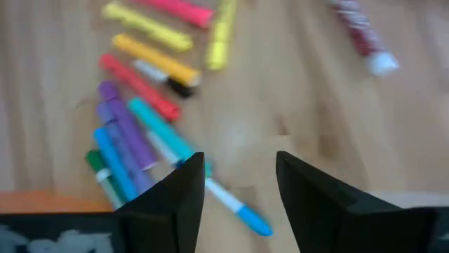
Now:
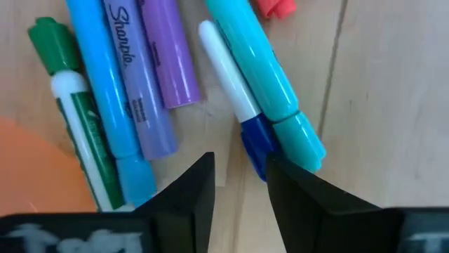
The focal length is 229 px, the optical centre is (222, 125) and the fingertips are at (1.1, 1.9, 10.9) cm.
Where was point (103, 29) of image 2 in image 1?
[111, 147]
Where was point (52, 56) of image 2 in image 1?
[95, 165]
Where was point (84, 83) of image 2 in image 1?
[110, 171]
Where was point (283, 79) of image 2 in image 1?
[184, 143]
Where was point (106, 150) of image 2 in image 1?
[124, 198]
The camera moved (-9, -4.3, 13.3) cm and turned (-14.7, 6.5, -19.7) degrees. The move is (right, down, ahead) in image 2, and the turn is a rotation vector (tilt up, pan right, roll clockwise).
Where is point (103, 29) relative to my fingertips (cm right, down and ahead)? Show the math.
Match in image 1: (111, 147)
Lens distortion: small
Without the rotation = (111, 147) rotated by (14.7, -6.5, 19.7) degrees = (83, 41)
Parallax in x = 83 - 103 = -20 px
Pixels from centre = 83 - 222 = -139 px
Depth = (focal length * move right - pixels from centre * move ahead) / parallax = (229 * (-9) - (-139) * 13.3) / (-20) = (-2061 - (-1848.7)) / (-20) = -212.3 / (-20) = 10.6 cm
Right of the camera = (x - centre x) * depth / focal length = (103 - 222) * 10.6 / 229 = -5.5 cm
Down from the camera = (y - centre y) * depth / focal length = (29 - 125) * 10.6 / 229 = -4.4 cm
Offset = (right, down, depth) - fingertips = (-5.5, -4.4, 10.6) - (1.1, 1.9, 10.9) = (-6.6, -6.3, -0.3) cm
Between the fingers? no
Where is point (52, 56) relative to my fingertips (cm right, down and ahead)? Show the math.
Match in image 1: (95, 165)
Lens distortion: small
Without the rotation = (95, 165) rotated by (14.7, -6.5, 19.7) degrees = (61, 54)
Parallax in x = 61 - 52 = 9 px, too small to triangulate
Depth by eye ~ 11.3 cm
Right of the camera = (x - centre x) * depth / focal length = (52 - 222) * 11.3 / 229 = -8.4 cm
Down from the camera = (y - centre y) * depth / focal length = (56 - 125) * 11.3 / 229 = -3.4 cm
Offset = (right, down, depth) - fingertips = (-8.4, -3.4, 11.3) - (1.1, 1.9, 10.9) = (-9.5, -5.3, 0.4) cm
Between the fingers? no
